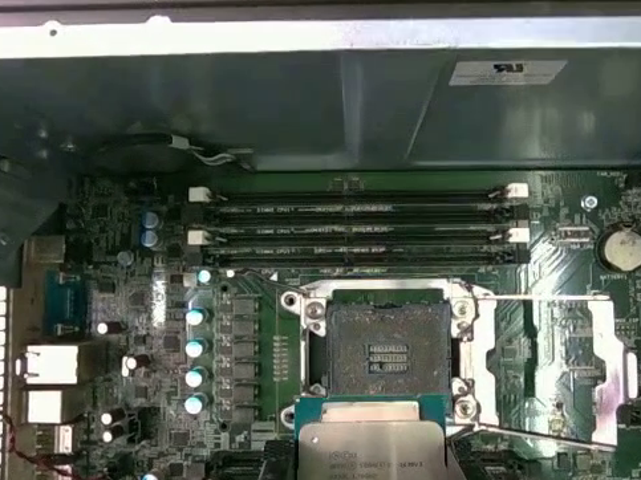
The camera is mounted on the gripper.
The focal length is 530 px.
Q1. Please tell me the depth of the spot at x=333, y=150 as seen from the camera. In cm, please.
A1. It's roughly 23.0 cm from the lens.

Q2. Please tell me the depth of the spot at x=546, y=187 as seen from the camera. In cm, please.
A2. It's roughly 25.4 cm from the lens.

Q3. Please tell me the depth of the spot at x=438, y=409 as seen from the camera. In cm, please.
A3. It's roughly 15.3 cm from the lens.

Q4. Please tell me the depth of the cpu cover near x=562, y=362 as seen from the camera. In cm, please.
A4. It's roughly 24.5 cm from the lens.

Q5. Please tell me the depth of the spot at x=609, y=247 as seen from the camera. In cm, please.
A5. It's roughly 24.4 cm from the lens.

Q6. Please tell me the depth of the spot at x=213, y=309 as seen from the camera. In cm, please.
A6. It's roughly 25.8 cm from the lens.

